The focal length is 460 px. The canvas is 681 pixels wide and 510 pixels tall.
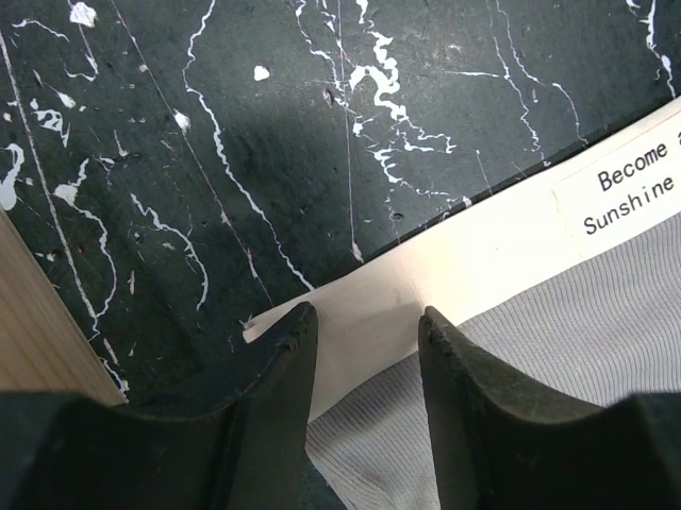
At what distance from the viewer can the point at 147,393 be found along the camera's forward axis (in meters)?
0.156

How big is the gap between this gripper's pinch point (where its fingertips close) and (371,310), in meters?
0.006

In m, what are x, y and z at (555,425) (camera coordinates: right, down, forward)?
(0.020, 0.016, 0.041)

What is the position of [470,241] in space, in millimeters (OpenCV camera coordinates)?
(44, -4, 151)

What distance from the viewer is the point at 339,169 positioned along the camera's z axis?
144mm

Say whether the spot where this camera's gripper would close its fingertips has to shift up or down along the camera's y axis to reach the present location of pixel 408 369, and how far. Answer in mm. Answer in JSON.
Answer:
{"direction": "down", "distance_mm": 21}

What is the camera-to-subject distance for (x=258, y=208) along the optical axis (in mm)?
145

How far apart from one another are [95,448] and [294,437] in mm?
74

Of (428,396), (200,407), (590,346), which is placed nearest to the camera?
(200,407)

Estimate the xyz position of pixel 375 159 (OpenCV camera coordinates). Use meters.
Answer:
(0.011, -0.030, 0.144)

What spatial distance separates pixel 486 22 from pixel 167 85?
96 millimetres

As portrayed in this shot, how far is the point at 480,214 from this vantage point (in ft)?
0.491

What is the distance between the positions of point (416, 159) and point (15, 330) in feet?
0.395

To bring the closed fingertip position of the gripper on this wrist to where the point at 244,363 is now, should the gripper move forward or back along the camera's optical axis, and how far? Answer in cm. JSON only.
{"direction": "back", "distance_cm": 5.5}

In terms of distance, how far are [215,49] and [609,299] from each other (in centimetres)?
15.6

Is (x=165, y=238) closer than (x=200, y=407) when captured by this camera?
No

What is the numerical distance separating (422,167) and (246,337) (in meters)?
0.080

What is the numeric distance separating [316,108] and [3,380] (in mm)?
106

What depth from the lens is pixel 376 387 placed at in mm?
161

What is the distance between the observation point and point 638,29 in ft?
0.461

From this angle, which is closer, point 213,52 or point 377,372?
point 213,52

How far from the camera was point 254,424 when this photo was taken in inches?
2.80

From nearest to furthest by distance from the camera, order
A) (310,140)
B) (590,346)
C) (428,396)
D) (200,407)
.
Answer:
(200,407) < (428,396) < (310,140) < (590,346)

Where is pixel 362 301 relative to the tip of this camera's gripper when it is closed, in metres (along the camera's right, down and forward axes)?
(-0.001, -0.004, 0.004)

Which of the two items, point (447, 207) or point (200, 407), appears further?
point (447, 207)

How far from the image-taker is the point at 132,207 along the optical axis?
142mm

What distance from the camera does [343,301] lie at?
15.3 cm
